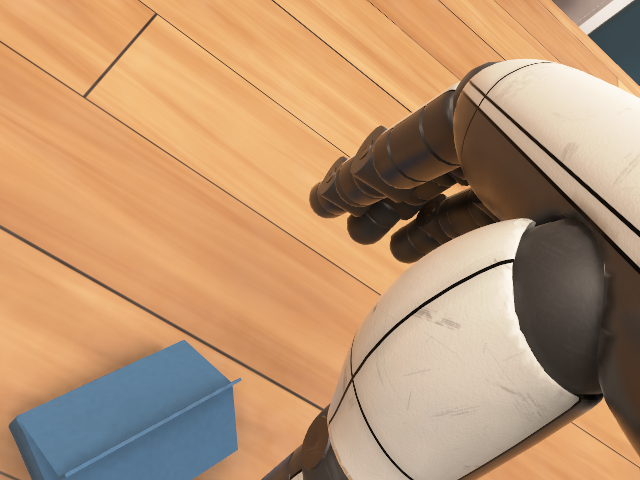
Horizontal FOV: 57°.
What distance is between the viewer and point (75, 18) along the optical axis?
52.5 cm

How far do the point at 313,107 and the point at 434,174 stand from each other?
1.557ft

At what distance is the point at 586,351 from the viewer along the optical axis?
3.72 inches

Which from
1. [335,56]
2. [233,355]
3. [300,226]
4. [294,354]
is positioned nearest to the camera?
[233,355]

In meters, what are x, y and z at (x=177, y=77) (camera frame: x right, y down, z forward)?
(-0.138, -0.157, 0.564)

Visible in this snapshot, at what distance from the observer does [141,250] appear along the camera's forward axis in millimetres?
470

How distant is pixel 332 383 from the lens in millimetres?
521

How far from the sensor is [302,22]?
0.707 m

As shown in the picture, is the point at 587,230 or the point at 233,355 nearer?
the point at 587,230

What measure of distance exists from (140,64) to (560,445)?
1.973ft

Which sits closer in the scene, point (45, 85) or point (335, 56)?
point (45, 85)

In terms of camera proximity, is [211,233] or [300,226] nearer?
[211,233]

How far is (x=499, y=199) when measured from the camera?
129mm

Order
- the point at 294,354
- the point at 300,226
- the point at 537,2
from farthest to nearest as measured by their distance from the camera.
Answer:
the point at 537,2 → the point at 300,226 → the point at 294,354

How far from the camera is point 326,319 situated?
0.546 metres

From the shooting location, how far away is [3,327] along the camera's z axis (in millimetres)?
392

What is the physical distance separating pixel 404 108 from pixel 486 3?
0.403 meters

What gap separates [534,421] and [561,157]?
4.9cm

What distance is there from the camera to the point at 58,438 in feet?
1.110

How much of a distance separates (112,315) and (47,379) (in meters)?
0.063

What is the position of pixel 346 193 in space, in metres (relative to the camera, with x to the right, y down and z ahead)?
(0.011, -0.020, 0.246)

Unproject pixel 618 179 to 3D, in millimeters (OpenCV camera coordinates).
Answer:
(50, -10, 97)

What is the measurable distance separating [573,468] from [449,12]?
0.681 meters
